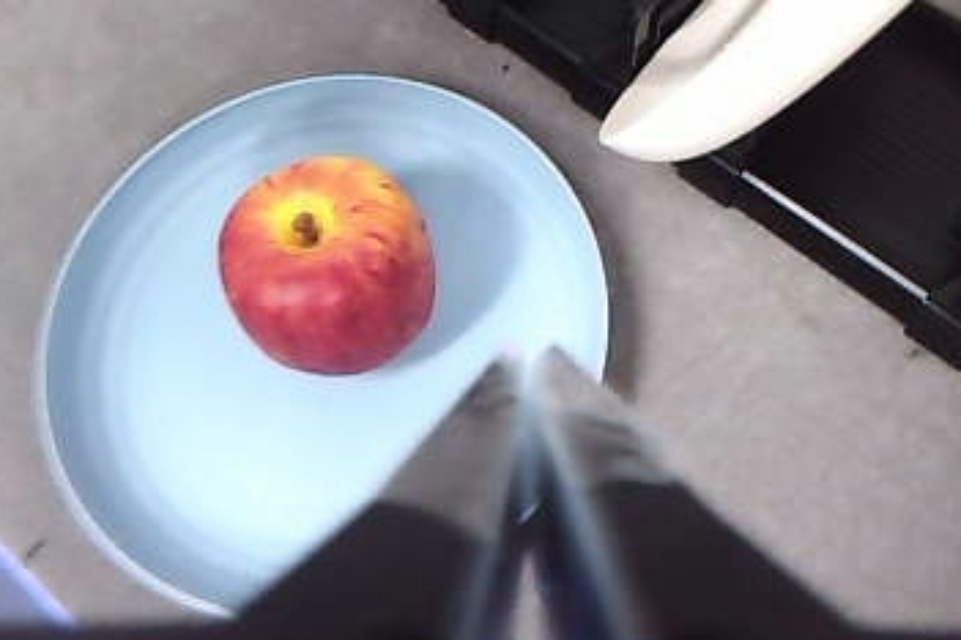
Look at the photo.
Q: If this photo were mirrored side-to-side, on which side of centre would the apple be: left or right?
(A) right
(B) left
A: A
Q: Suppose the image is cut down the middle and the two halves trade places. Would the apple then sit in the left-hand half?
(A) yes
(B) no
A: B
